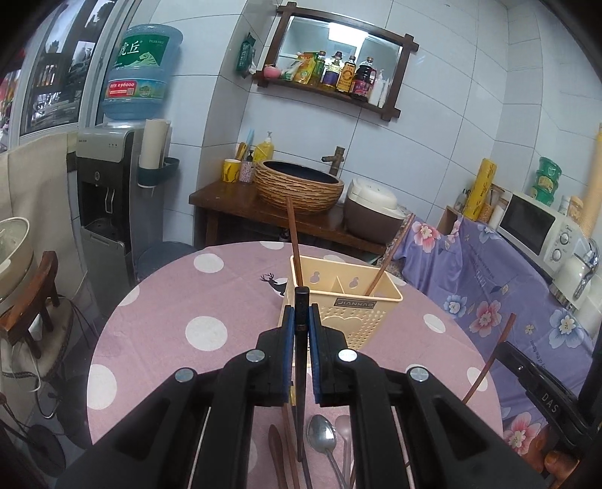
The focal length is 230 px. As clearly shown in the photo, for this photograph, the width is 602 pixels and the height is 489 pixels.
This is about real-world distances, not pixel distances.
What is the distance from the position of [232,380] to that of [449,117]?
1.484 metres

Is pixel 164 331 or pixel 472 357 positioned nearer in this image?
pixel 164 331

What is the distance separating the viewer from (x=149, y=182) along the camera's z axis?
0.631 metres

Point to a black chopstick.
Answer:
(301,376)

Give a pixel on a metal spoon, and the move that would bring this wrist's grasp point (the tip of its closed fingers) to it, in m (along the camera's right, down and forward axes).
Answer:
(321,439), offset (0.024, 0.193, 0.081)

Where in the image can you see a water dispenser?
(105, 210)

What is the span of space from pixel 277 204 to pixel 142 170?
52.1 centimetres

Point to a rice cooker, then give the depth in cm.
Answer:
(372, 216), 77.1 cm

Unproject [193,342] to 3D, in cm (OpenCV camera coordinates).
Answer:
(-16.4, 13.7, 30.4)

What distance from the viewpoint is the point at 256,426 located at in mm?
221

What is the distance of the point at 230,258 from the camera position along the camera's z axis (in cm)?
52.4

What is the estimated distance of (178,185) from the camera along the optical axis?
0.851 m

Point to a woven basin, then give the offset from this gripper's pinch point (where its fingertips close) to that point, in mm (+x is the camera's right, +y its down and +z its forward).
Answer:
(299, 186), offset (-6, -271, 671)

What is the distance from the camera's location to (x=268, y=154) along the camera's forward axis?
1.098 m

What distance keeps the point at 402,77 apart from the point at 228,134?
950 millimetres

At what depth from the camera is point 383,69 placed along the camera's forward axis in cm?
87.3

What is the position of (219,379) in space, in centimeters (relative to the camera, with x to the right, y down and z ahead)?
(-2.5, 3.9, 6.1)

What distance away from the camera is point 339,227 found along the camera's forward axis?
2.906 feet

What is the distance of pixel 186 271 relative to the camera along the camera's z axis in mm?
439

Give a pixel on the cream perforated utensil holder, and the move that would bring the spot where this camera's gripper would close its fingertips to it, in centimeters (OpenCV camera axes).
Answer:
(341, 312), offset (4.7, 3.6, 13.4)

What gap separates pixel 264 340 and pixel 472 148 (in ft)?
5.079

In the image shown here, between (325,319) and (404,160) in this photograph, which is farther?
(404,160)

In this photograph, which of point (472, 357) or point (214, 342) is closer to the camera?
point (214, 342)
